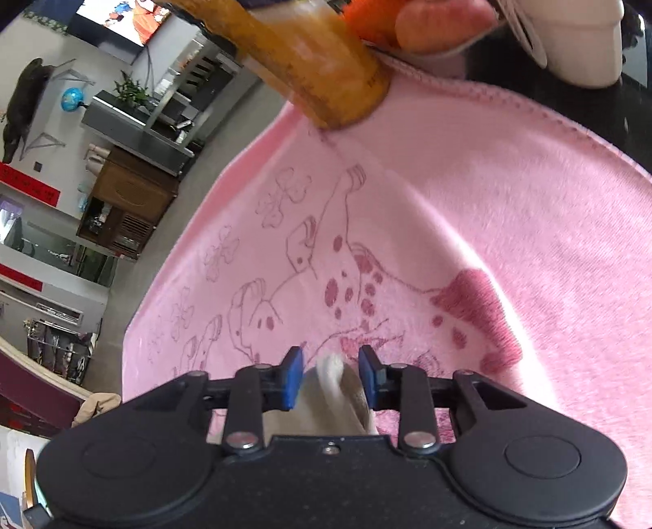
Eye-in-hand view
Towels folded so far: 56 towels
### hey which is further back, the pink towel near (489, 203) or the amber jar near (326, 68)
The amber jar, I'd say.

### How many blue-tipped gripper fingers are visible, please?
Two

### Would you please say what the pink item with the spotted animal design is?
It is a pink cloth that looks like a towel.

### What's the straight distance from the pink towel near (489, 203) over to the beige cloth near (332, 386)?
It comes to 4.8in.

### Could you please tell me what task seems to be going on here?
Handling a cloth with a gripper

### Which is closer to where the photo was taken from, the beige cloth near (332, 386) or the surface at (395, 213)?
The beige cloth near (332, 386) is in front.

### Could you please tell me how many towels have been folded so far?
56 towels

